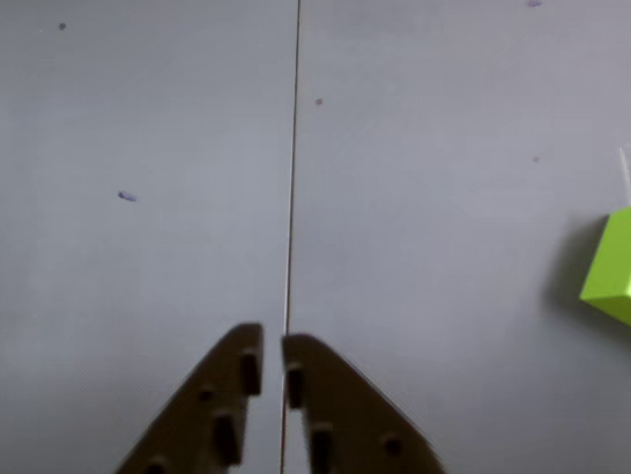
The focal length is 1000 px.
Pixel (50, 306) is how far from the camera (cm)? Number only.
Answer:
38.6
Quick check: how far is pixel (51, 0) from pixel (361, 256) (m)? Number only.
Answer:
0.169
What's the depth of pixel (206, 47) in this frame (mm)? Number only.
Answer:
424
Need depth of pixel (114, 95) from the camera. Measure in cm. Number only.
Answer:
41.3
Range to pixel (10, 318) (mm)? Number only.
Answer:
383
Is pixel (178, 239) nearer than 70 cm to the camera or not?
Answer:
yes
